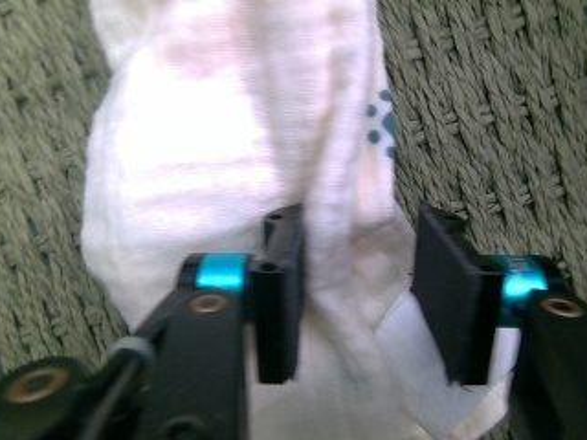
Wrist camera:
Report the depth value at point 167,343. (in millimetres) 62 mm
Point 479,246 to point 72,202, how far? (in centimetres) 12.0 cm
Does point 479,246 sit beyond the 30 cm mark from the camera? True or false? false
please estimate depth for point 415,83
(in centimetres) 11.1 cm
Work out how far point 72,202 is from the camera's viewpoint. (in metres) 0.120 m
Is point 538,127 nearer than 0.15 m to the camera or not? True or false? true
